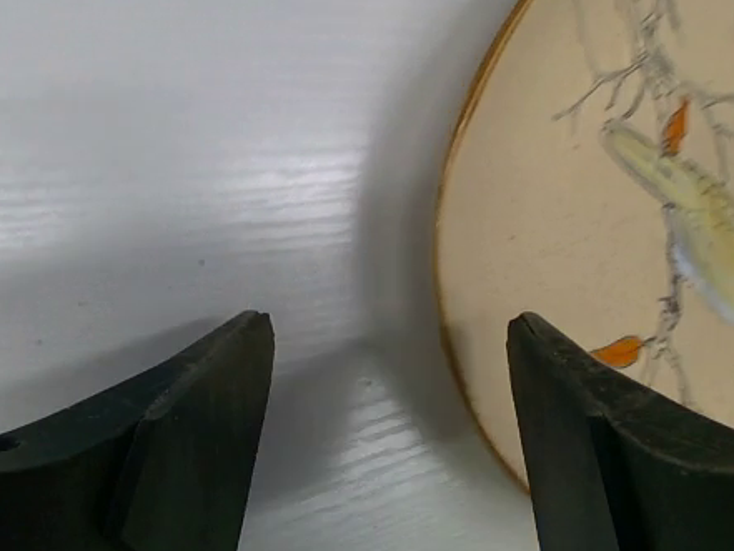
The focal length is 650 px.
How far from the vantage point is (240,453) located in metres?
0.131

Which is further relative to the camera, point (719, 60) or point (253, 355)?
point (719, 60)

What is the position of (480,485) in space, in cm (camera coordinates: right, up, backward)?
(3.3, -6.1, -18.9)

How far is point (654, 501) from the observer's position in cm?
6.4

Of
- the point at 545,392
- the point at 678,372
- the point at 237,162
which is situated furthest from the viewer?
the point at 678,372

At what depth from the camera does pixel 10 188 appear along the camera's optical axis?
145mm

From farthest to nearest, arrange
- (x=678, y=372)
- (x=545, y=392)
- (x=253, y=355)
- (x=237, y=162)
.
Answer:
(x=678, y=372) → (x=237, y=162) → (x=253, y=355) → (x=545, y=392)

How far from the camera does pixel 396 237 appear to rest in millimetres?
180

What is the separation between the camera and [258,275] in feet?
0.543

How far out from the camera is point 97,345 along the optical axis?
151mm

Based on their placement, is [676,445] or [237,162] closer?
[676,445]

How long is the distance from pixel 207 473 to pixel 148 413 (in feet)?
0.076

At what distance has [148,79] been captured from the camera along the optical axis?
15.6 centimetres

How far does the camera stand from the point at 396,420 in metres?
0.179

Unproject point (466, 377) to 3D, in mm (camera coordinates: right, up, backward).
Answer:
(26, -26, -168)

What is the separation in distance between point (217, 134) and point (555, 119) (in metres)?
0.095

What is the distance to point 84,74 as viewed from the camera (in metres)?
0.151

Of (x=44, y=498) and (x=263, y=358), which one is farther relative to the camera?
(x=263, y=358)

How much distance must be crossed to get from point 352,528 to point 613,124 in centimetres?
14.1

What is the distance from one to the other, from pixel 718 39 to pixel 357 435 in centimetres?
17.8

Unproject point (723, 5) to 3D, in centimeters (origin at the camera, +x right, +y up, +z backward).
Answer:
(12.2, 9.2, -21.0)

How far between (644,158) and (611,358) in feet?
0.213

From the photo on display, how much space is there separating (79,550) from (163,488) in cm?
2.2
